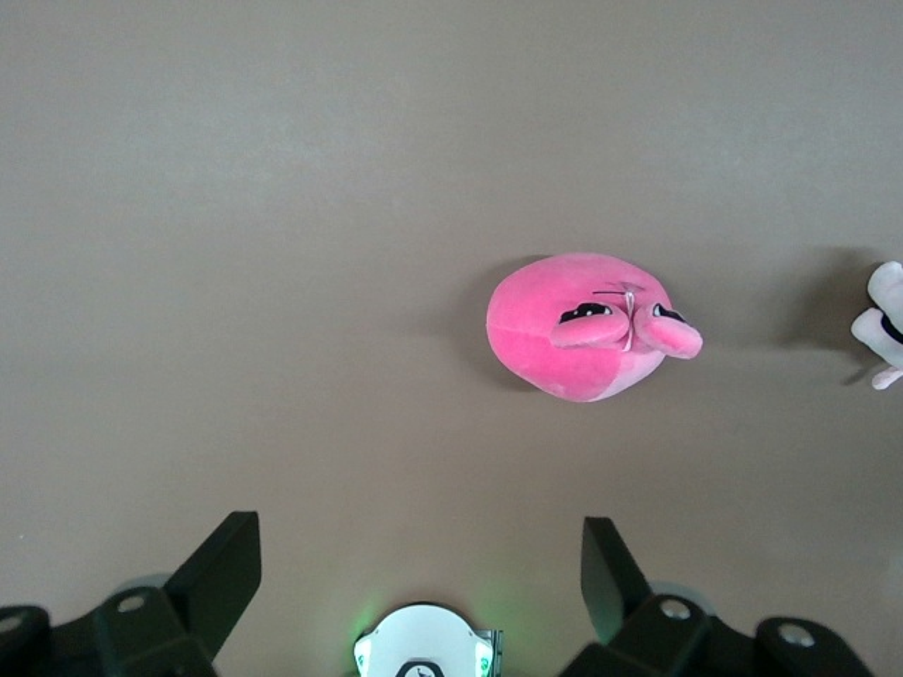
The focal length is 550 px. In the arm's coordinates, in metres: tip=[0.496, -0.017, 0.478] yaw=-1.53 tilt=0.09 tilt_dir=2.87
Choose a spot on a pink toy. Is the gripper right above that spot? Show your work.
Pink toy: pixel (582, 325)
Going straight down, the gripper lands at: (457, 330)
Offset right in the image: about 0.104 m
Offset up in the image: about 0.029 m
Image right, in the arm's axes = (cos(yaw), sin(yaw)) = (cos(-1.53), sin(-1.53)) = (0.041, -0.999)
Image up, in the arm's axes = (-sin(yaw), cos(yaw)) = (0.999, 0.041)
Move = offset right * image right + offset up * image up = 0.104 * (0.041, -0.999) + 0.029 * (0.999, 0.041) = (0.033, -0.103) m
Target = tip + move = (0.496, -0.017) + (0.033, -0.103) = (0.529, -0.120) m
Distance to move = sqrt(0.033^2 + (-0.103)^2) = 0.108 m
Lined up (within 0.02 m)? 0.108 >= 0.02, so no
